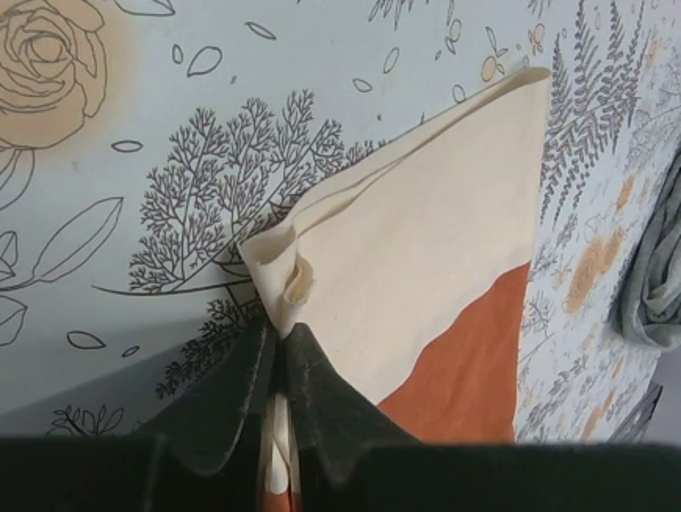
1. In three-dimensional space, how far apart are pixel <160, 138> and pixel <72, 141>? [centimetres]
1.7
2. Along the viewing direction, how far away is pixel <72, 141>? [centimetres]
9.8
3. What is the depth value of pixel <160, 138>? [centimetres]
11.1
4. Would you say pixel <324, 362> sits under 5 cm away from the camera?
Nope.
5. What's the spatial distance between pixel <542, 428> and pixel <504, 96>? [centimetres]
26.8
